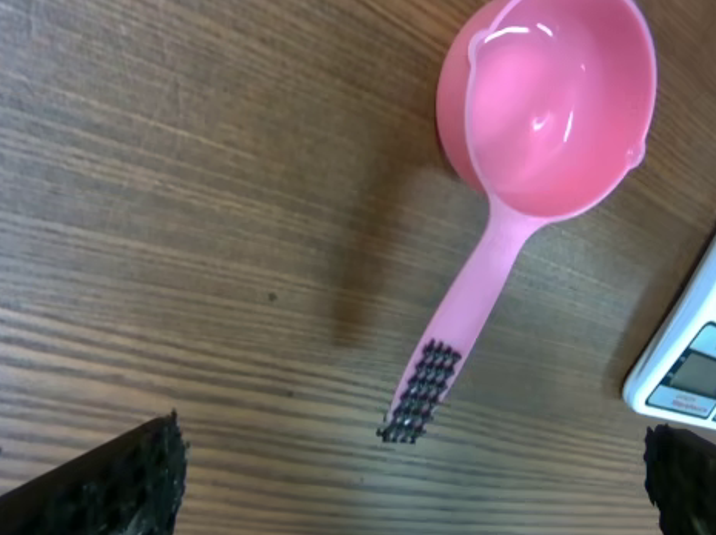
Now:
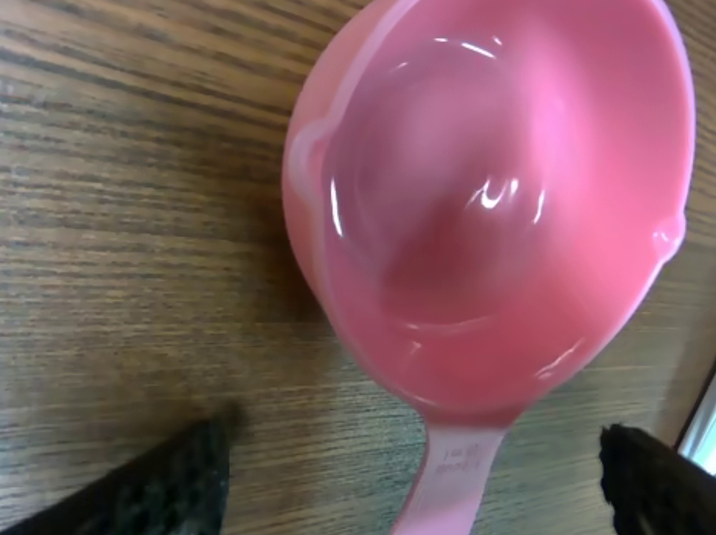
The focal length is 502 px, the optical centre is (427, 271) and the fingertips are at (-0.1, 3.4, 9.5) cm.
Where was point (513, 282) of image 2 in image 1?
[543, 175]
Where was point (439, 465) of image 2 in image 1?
[489, 242]
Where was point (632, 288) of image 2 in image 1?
[612, 180]
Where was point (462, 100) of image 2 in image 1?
[532, 62]
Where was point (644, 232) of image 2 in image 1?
[621, 151]
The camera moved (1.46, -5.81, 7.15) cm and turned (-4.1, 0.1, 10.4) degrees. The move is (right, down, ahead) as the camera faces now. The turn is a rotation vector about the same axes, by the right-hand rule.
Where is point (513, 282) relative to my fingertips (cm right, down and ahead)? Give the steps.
Match in image 1: (543, 175)
Lens distortion: small
With the camera's turn undone = (543, 175) rotated by (4.1, -0.1, -10.4) degrees = (521, 118)
Parallax in y = 118 - 282 = -164 px
Pixels from centre = 118 - 271 = -153 px
Depth = (focal length * move down - pixels from centre * move ahead) / parallax = (502 * (-5.81) - (-153) * 7.15) / (-164) = (-2916.62 - (-1093.95)) / (-164) = -1822.67 / (-164) = 11.1 cm
Right of the camera = (x - centre x) * depth / focal length = (513 - 427) * 11.1 / 502 = 1.9 cm
Down from the camera = (y - centre y) * depth / focal length = (282 - 271) * 11.1 / 502 = 0.2 cm
Offset = (right, down, depth) - fingertips = (1.9, 0.2, 11.1) - (-0.1, 3.4, 9.5) = (2.0, -3.2, 1.6) cm
Is that point where the fingertips would close? no
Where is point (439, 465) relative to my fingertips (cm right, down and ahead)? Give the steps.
Match in image 1: (489, 242)
Lens distortion: small
With the camera's turn undone = (489, 242) rotated by (4.1, -0.1, -10.4) degrees = (479, 195)
Parallax in y = 195 - 465 = -270 px
Pixels from centre = 195 - 271 = -76 px
Depth = (focal length * move down - pixels from centre * move ahead) / parallax = (502 * (-5.81) - (-76) * 7.15) / (-270) = (-2916.62 - (-543.4)) / (-270) = -2373.22 / (-270) = 8.8 cm
Right of the camera = (x - centre x) * depth / focal length = (439 - 427) * 8.8 / 502 = 0.2 cm
Down from the camera = (y - centre y) * depth / focal length = (465 - 271) * 8.8 / 502 = 3.4 cm
Offset = (right, down, depth) - fingertips = (0.2, 3.4, 8.8) - (-0.1, 3.4, 9.5) = (0.3, 0.0, -0.7) cm
Is that point where the fingertips would close? yes
